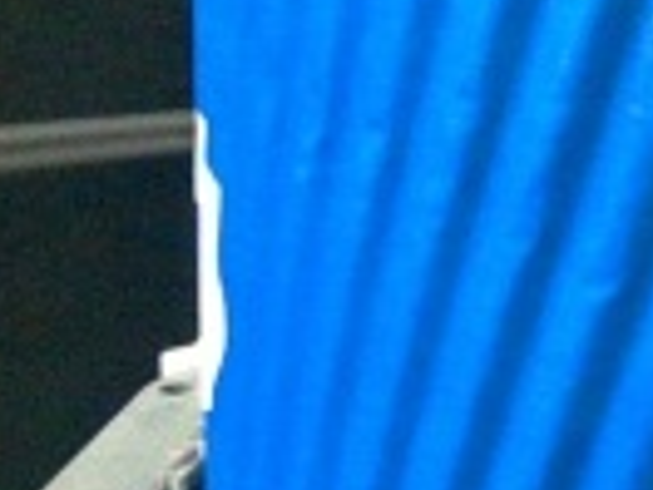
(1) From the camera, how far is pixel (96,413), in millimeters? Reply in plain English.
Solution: Pixel (96,413) is at a depth of 1229 millimeters.
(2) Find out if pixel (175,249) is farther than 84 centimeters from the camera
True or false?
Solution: true
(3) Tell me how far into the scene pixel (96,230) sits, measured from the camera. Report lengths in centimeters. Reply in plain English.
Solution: The camera sees pixel (96,230) at a depth of 121.1 centimeters.
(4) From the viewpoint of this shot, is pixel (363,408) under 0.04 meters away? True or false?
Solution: false
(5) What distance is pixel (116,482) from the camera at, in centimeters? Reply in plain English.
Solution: The distance from the camera to pixel (116,482) is 8.0 centimeters.
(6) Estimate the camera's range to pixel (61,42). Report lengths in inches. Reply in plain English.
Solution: From the lens, pixel (61,42) is about 47.0 inches away.
